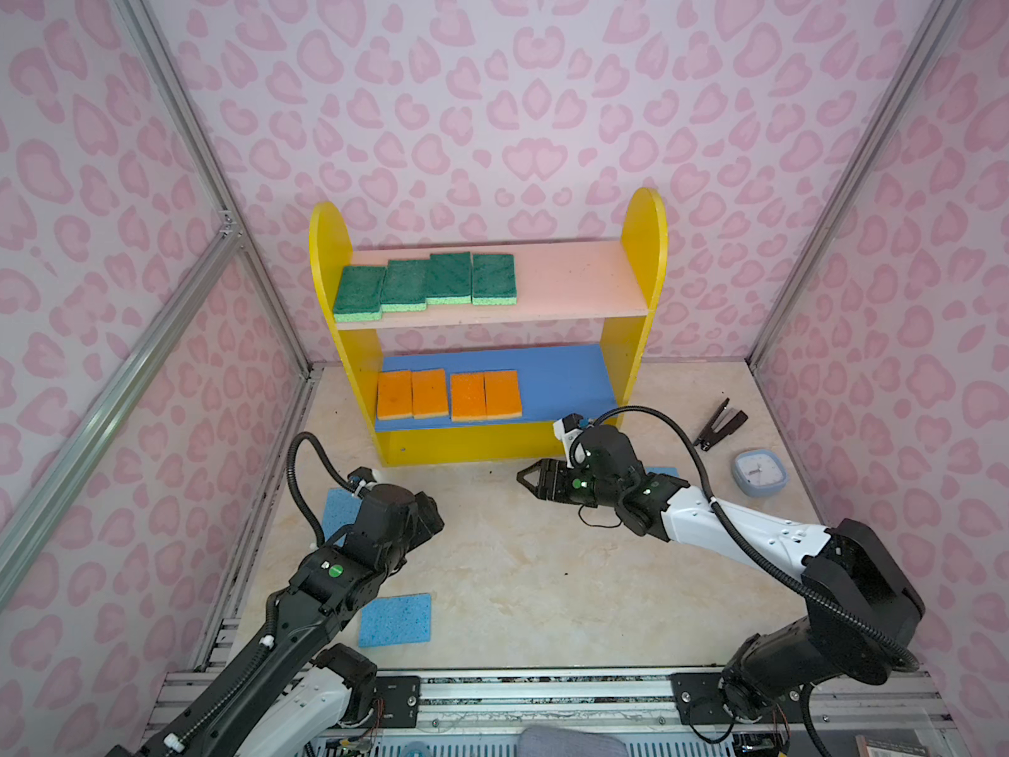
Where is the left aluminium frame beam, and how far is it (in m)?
(202, 275), 0.826 m
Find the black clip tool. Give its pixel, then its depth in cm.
(710, 436), 105.0 cm
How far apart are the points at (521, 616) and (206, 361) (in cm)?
75.2
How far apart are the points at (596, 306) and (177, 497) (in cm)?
78.1
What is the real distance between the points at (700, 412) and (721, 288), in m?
0.29
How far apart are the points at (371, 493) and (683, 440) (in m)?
0.46
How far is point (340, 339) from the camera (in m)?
0.74
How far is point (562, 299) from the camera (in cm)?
75.7
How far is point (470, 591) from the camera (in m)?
0.87
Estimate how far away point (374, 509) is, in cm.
57.8
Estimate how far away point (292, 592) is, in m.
0.52
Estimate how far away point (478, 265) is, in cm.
78.5
